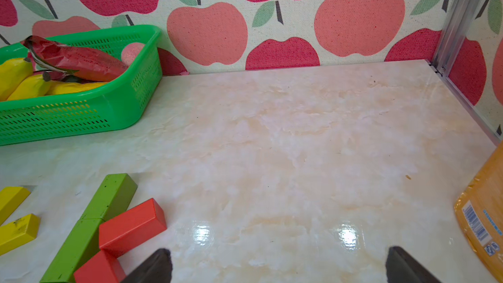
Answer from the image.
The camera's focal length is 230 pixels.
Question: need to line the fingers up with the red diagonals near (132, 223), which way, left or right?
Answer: left

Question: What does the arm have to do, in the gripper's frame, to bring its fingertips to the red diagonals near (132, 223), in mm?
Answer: 166 to the left, 113 down and 125 forward

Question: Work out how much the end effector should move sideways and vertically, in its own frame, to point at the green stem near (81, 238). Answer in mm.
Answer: 217 to the left and 122 down

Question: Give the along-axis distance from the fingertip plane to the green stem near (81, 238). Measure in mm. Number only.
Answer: 112

